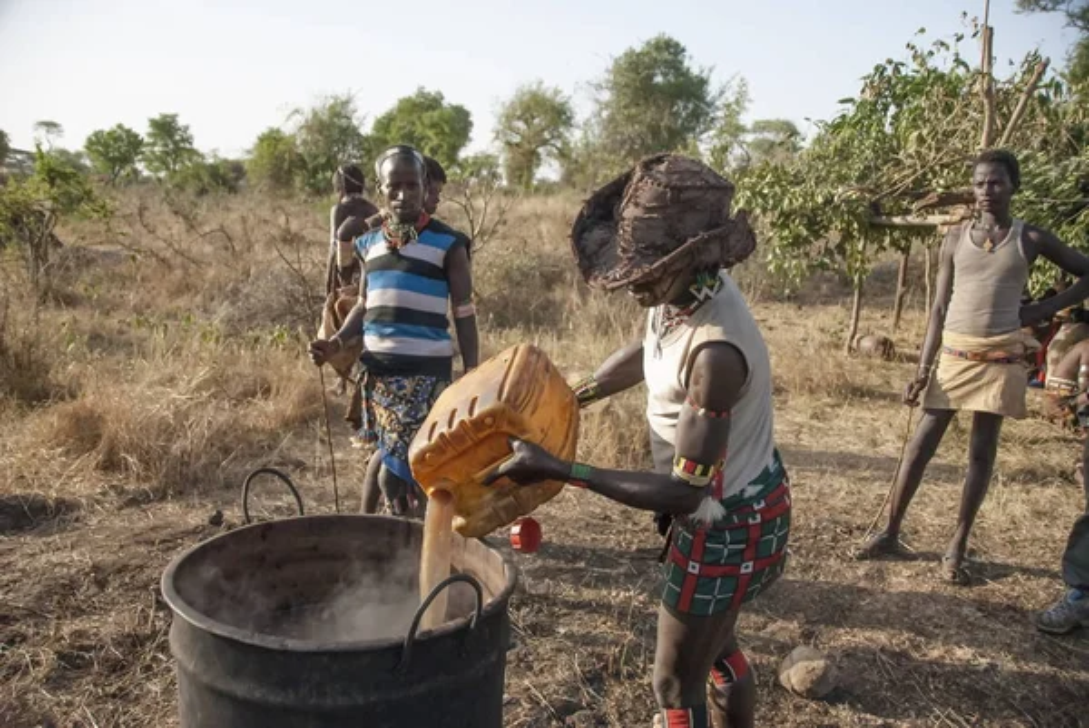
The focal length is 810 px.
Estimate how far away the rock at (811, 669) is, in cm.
267.4
